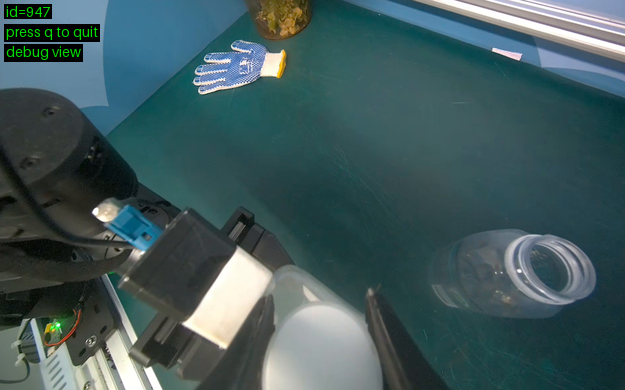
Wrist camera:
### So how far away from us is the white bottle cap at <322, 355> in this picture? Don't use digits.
three inches

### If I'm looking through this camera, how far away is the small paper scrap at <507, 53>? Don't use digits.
sixteen inches

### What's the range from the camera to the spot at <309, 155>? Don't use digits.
sixteen inches

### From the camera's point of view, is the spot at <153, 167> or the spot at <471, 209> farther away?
the spot at <153, 167>

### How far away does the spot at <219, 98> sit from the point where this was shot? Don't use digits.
nineteen inches

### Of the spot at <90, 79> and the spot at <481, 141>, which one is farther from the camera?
the spot at <90, 79>

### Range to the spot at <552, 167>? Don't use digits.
thirteen inches

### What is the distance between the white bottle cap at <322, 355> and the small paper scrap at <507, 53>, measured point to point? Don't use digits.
twenty-two inches

